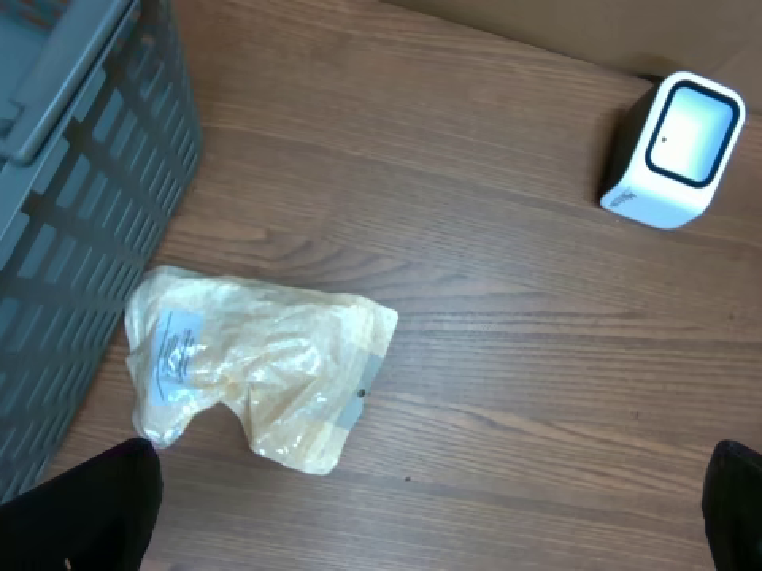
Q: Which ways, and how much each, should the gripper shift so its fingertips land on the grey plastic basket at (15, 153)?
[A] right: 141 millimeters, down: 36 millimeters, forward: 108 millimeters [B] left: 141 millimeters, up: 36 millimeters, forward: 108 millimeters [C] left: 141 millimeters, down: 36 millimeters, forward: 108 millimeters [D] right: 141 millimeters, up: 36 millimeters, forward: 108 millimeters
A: [B]
